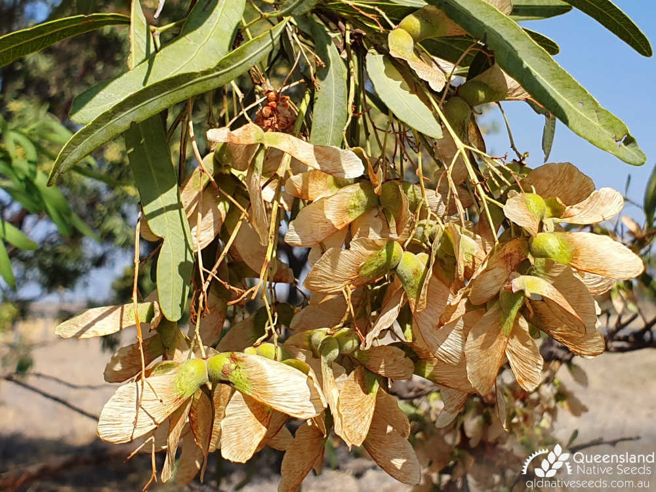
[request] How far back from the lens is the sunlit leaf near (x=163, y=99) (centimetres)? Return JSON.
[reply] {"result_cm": 32.6}
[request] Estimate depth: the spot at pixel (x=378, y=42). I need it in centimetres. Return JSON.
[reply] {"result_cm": 38.7}
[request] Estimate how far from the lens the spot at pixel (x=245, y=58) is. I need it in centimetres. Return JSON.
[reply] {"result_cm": 34.5}
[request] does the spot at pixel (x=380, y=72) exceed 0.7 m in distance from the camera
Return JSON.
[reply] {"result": false}
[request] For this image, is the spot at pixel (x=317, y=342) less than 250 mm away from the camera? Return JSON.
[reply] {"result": false}
